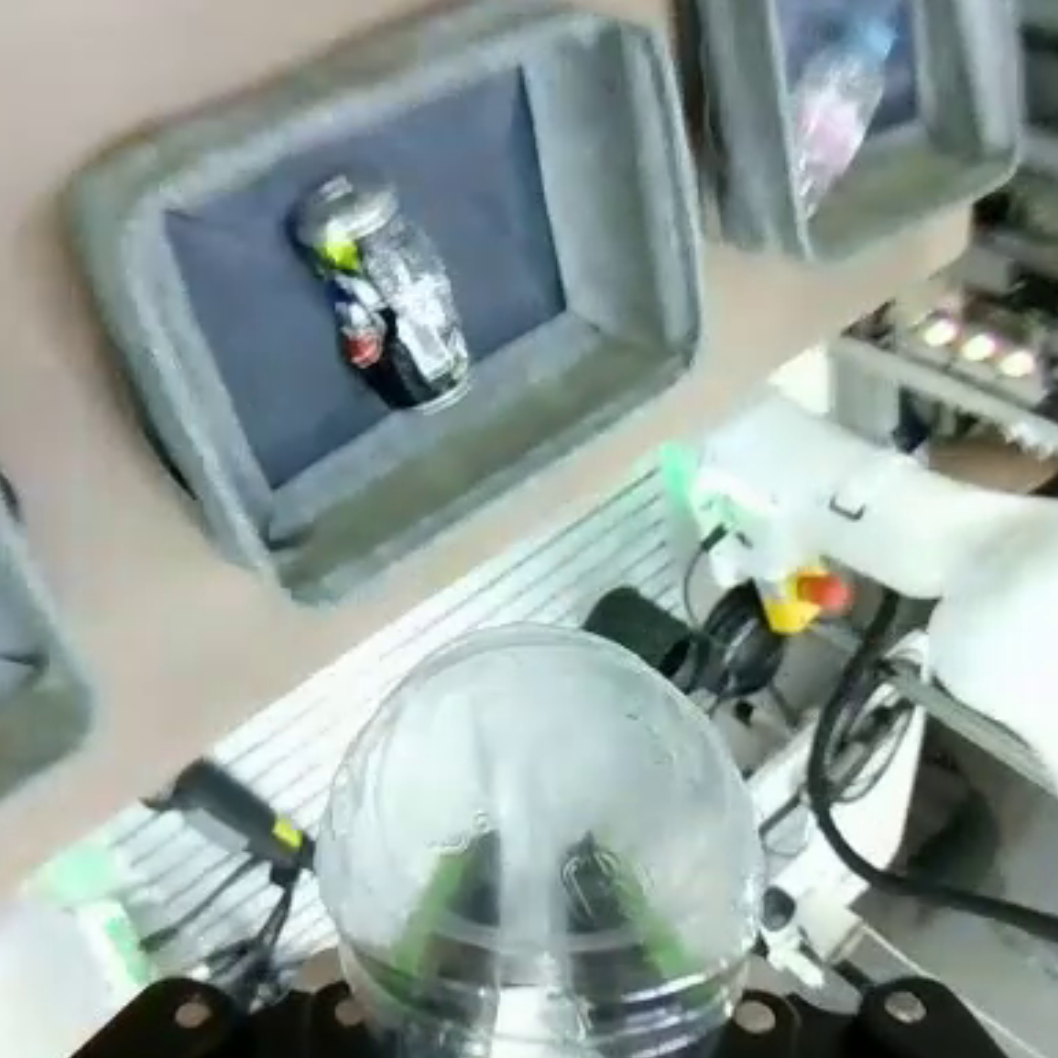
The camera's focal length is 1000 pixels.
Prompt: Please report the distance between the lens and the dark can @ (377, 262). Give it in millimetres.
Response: 433 millimetres

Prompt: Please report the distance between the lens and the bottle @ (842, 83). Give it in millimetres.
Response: 544 millimetres

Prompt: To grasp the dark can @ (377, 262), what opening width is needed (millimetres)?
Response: 57 millimetres

